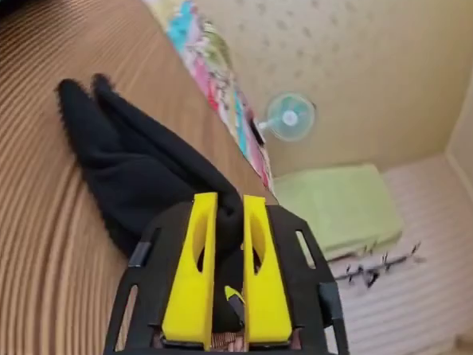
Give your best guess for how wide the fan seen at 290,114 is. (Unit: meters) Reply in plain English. Looks like 0.35 m.
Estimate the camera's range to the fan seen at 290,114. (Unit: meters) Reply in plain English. About 1.52 m from the camera.
